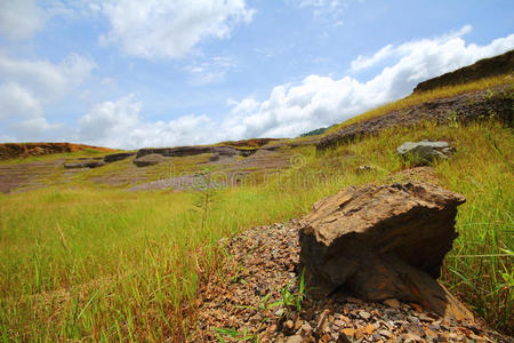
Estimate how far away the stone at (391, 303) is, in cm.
95.3
